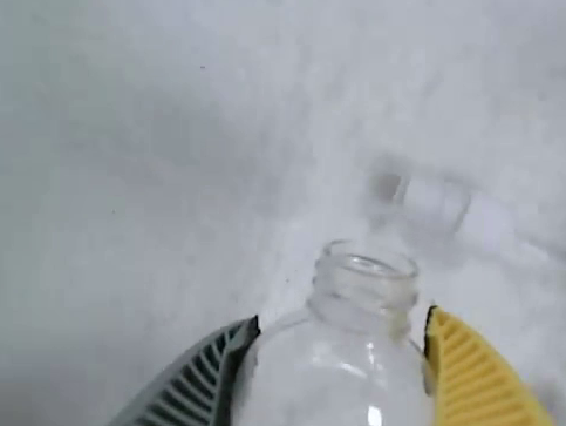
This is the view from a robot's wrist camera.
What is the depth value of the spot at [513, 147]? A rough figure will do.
194 mm
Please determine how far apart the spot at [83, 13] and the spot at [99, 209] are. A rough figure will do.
75 mm
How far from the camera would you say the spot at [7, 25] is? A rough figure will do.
215 mm
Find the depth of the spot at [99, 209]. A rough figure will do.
211 mm
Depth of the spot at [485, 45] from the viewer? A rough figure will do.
195 mm
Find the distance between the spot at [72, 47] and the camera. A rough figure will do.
212 mm
